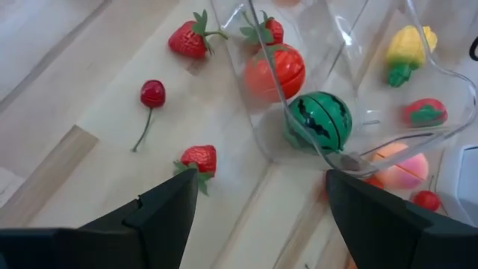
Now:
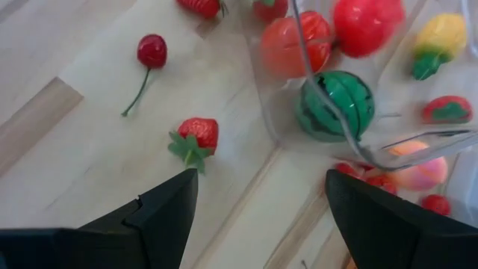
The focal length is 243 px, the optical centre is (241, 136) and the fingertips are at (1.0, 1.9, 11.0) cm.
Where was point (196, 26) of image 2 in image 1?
[187, 66]
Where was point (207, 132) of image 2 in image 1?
[206, 157]
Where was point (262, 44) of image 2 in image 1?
[246, 75]
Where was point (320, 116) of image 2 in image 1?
[303, 134]
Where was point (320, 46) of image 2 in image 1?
[294, 74]
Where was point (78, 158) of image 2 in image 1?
[98, 192]
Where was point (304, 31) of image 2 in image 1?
[276, 67]
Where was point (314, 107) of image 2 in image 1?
[296, 127]
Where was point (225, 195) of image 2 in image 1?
[228, 211]
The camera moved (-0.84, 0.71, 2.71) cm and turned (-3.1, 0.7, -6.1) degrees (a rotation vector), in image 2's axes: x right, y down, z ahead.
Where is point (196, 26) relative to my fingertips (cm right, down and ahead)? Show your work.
Same point in image 1: (187, 66)
Lens distortion: small
Corrected for the turn = (187, 66) rotated by (3.1, -0.7, 6.1) degrees = (192, 46)
Shift in y = 46 − 26 = 20 px
Pixels from centre = 46 − 136 = -90 px
Depth = (focal length × move down − pixels from centre × move ahead) / shift = (243 × 0.71 − (-90) × 2.71) / 20 = (172.53 − (-243.9)) / 20 = 416.43 / 20 = 20.8 cm
Right of the camera = (x − centre x) × depth / focal length = (196 − 241) × 20.8 / 243 = -3.9 cm
Down from the camera = (y − centre y) × depth / focal length = (26 − 136) × 20.8 / 243 = -9.4 cm
From the fingertips = (right, down, depth) − fingertips = (-3.9, -9.4, 20.8) − (1.0, 1.9, 11.0) = (-4.9, -11.3, 9.8) cm
Between the fingers? no
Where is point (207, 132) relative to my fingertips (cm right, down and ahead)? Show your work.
Same point in image 1: (206, 157)
Lens distortion: small
Corrected for the turn = (206, 157) rotated by (3.1, -0.7, 6.1) degrees = (202, 140)
Shift in y = 140 − 132 = 8 px, too small to triangulate
Depth ≈ 17.3 cm
Right of the camera = (x − centre x) × depth / focal length = (207 − 241) × 17.3 / 243 = -2.4 cm
Down from the camera = (y − centre y) × depth / focal length = (132 − 136) × 17.3 / 243 = -0.3 cm
From the fingertips = (right, down, depth) − fingertips = (-2.4, -0.3, 17.3) − (1.0, 1.9, 11.0) = (-3.4, -2.2, 6.3) cm
Between the fingers? no
